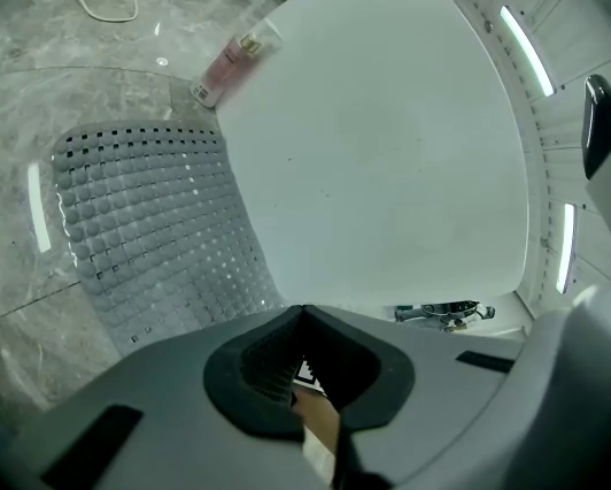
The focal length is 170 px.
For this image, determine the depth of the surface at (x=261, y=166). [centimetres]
35.0cm
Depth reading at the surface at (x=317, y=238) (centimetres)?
36.1cm
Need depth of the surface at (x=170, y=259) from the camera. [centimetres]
26.2cm
